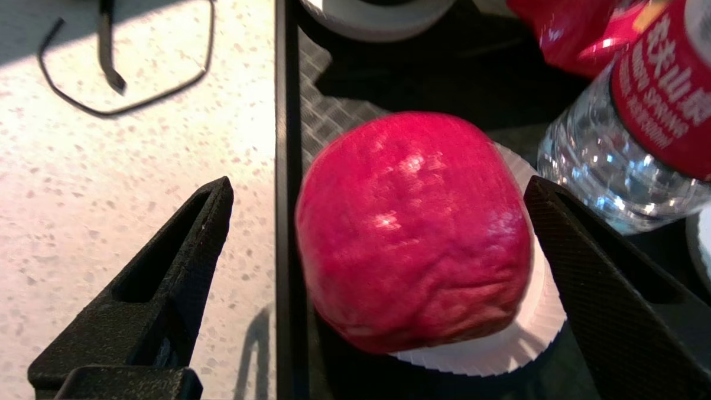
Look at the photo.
Let me know the depth of point (395, 82). No need to be exact.
Answer: About 0.26m
I want to know how far point (438, 49) is from the camera. No need to be exact.
Answer: About 0.27m
How far from point (438, 49) is point (535, 329)? No need to be exact.
Answer: About 0.19m
